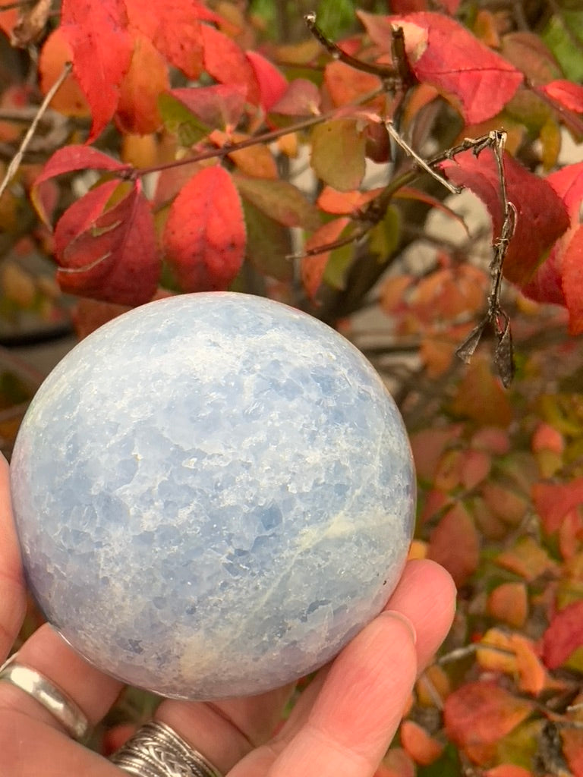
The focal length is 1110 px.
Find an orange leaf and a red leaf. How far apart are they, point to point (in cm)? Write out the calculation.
Orange leaf: pixel (206, 231), depth ≈ 30.0 cm
Red leaf: pixel (450, 61), depth ≈ 27.9 cm
Offset in the image plane ≈ 7.5 cm
Depth offset = 30.0 - 27.9 = 2.1 cm
Distance = √(offset in the image plane² + depth offset²) = √(7.5² + 2.1²) = 7.8 cm
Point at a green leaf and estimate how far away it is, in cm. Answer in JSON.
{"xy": [279, 201], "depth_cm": 32.0}
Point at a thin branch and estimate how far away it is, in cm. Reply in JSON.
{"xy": [250, 140], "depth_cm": 30.1}
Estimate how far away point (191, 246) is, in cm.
30.2
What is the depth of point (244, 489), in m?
0.258
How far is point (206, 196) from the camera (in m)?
0.299
